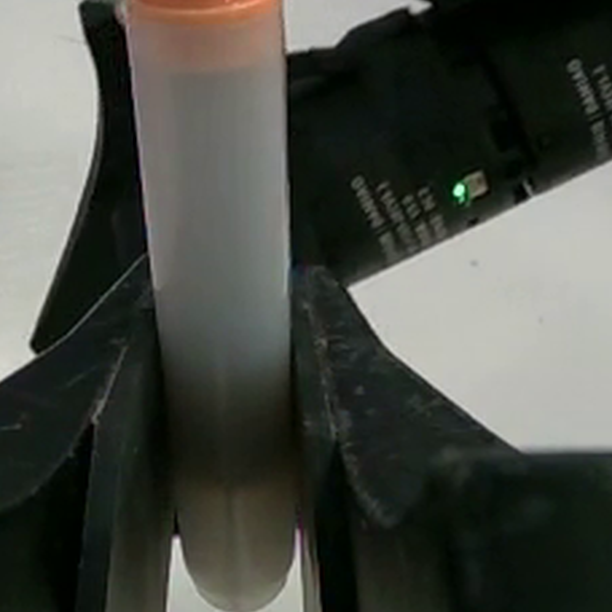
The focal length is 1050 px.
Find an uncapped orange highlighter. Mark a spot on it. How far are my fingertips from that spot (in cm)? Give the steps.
Where the fingertips would meet: pixel (237, 282), depth ≈ 14.9 cm
Uncapped orange highlighter: pixel (210, 127), depth ≈ 9.3 cm
Ahead = object depth − fingertip depth = 9.3 − 14.9 = -5.6 cm
Right of the fingertips ≈ 0.0 cm
Down from the fingertips ≈ -2.0 cm
Straight-line distance = √(ahead² + right² + down²) = √((-5.6)² + 0.0² + (-2.0)²) = 5.9 cm
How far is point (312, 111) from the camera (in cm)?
25.4
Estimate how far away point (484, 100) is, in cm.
24.9
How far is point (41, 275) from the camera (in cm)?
41.2
